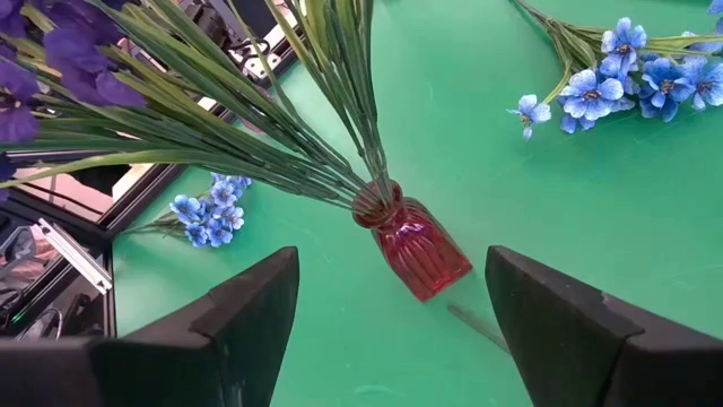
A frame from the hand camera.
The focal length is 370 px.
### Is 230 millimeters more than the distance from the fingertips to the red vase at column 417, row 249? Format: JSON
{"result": true}

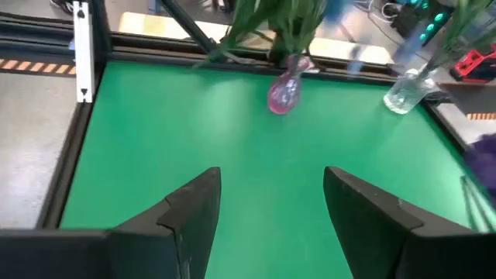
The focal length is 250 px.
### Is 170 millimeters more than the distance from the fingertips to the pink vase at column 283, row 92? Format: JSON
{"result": false}

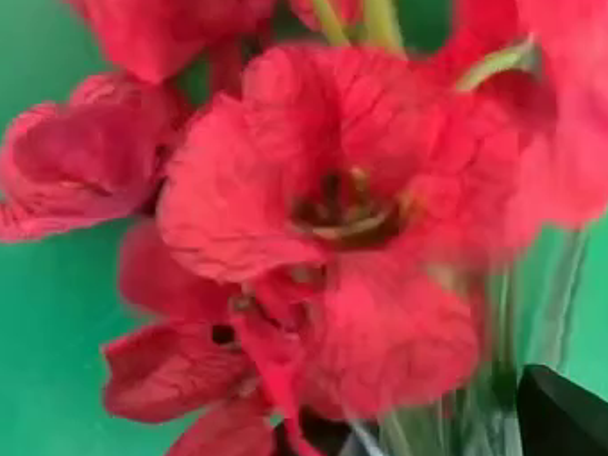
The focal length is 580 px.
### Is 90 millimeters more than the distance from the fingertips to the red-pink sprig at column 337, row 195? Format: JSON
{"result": true}

